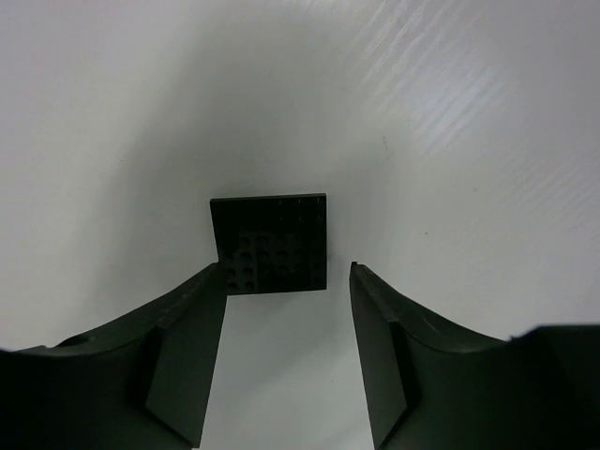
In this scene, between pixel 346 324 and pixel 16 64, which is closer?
pixel 16 64

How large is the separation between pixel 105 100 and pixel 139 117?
1.2 centimetres

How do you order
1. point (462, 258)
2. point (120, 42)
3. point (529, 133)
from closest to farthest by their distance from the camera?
point (120, 42), point (529, 133), point (462, 258)

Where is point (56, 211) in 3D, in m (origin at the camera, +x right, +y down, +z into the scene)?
(-0.100, -0.006, 0.147)

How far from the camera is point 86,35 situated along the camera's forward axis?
0.120m

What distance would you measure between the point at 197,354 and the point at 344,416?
14.3 centimetres

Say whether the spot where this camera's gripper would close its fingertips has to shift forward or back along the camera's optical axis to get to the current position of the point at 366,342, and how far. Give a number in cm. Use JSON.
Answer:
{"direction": "back", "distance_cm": 3.6}

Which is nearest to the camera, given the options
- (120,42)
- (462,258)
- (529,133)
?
(120,42)

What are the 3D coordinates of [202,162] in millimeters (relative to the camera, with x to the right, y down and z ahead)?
(-39, -24, 142)

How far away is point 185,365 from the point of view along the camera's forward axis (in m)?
0.097

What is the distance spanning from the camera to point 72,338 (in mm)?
76

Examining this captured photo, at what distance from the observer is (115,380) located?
6.1 cm

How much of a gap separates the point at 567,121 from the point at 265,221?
0.125 metres

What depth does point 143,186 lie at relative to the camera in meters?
0.144

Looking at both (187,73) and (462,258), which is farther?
(462,258)

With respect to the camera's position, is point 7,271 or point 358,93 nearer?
point 358,93

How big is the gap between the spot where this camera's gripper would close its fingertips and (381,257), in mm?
45

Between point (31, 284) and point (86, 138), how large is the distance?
77 mm

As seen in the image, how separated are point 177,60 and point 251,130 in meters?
0.034

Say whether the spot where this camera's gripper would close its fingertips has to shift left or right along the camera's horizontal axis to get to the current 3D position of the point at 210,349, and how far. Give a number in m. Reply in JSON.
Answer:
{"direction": "left", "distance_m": 0.025}

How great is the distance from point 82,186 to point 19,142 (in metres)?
0.025

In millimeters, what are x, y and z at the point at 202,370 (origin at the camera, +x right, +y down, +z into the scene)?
(-31, 45, 113)

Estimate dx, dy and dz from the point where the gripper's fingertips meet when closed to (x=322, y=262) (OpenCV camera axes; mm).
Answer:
(15, -3, 12)

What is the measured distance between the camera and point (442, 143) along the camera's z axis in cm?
14.3

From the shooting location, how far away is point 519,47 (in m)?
0.129

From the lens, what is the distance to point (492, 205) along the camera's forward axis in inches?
6.18

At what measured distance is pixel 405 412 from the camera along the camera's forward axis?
0.072m
